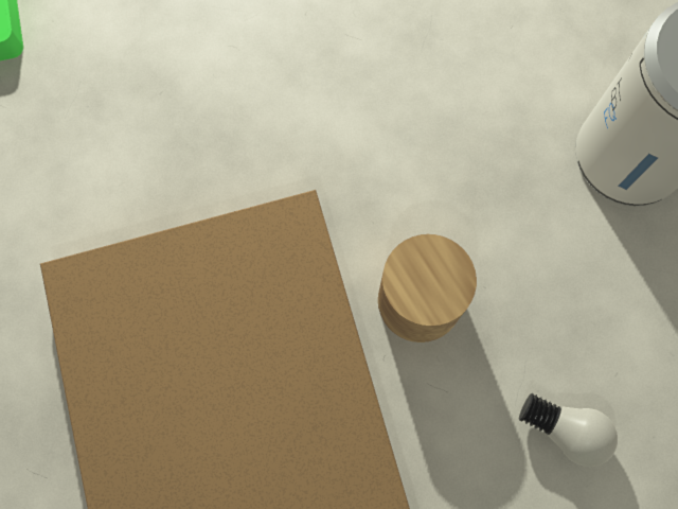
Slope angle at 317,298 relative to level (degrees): 0°
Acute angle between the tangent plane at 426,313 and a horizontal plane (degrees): 0°
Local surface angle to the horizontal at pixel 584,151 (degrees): 90°
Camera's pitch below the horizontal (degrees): 75°
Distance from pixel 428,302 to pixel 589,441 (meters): 0.109 m
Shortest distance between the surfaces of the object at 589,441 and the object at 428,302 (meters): 0.054 m
